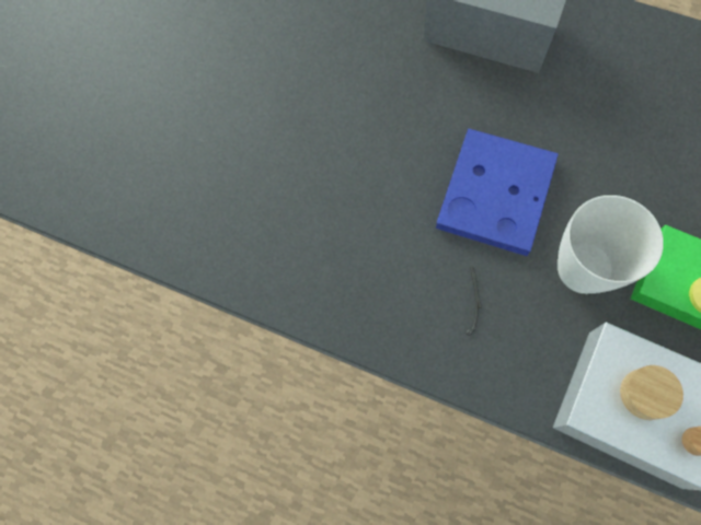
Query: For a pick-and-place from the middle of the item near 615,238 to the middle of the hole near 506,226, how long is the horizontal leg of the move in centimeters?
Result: About 8.6 cm
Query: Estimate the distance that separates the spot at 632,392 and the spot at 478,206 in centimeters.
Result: About 22.7 cm
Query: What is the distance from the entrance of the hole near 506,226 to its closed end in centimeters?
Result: About 0.4 cm
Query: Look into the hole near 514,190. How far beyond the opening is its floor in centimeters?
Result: About 0.7 cm
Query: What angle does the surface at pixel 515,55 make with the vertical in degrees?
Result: About 0 degrees
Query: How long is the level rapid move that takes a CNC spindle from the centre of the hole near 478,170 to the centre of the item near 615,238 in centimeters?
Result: About 14.3 cm
